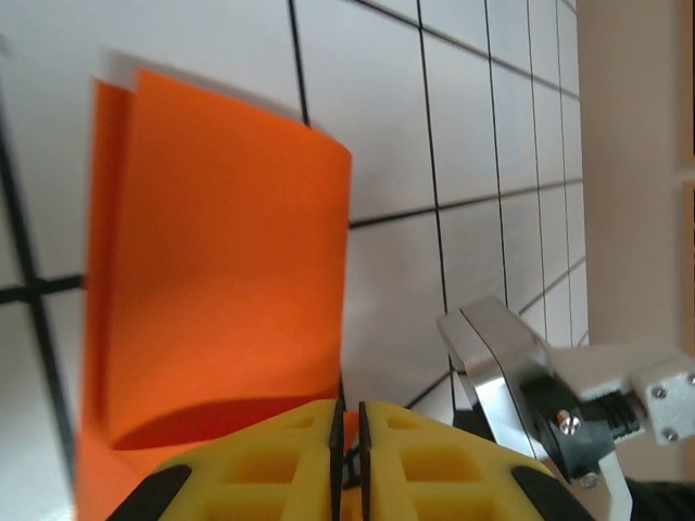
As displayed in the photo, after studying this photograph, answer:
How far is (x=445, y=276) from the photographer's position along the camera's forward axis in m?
0.258

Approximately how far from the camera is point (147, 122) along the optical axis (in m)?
0.117

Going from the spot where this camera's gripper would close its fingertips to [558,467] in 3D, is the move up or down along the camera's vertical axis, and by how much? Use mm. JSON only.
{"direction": "down", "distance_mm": 22}

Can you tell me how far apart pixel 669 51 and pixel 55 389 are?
26.93 inches

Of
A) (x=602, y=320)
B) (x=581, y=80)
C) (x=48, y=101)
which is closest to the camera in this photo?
(x=48, y=101)

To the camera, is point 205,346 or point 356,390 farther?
point 356,390

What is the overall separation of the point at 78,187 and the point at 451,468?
0.350 feet

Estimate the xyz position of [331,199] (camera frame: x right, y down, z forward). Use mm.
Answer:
(-5, -25, 168)

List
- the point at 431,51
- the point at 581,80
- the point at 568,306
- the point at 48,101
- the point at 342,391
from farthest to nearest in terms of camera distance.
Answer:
1. the point at 581,80
2. the point at 568,306
3. the point at 431,51
4. the point at 342,391
5. the point at 48,101

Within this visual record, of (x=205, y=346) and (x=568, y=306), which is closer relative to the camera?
(x=205, y=346)

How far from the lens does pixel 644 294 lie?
1.888ft

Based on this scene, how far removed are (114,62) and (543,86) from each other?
409mm

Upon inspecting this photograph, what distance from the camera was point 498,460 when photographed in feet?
0.214

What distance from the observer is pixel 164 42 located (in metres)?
0.124

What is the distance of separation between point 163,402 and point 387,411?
0.235 feet

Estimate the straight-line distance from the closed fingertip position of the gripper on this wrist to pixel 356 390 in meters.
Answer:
0.102

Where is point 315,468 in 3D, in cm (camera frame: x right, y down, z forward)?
(-0.4, 3.1, 6.4)

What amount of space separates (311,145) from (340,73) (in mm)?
46

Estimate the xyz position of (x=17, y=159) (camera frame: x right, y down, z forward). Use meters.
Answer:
(-0.075, -0.024, 0.098)

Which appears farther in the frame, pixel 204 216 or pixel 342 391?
pixel 342 391

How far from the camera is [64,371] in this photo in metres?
0.105

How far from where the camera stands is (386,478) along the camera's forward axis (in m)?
0.061

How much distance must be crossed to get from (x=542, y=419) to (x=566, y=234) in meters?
0.425

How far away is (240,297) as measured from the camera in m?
0.139

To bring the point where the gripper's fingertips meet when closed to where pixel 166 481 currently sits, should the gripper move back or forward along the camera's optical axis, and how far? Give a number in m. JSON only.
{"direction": "back", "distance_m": 0.033}

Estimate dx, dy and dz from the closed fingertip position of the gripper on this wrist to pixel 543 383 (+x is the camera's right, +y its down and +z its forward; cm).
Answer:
(5.2, -0.2, 2.1)

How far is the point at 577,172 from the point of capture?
1.711 ft
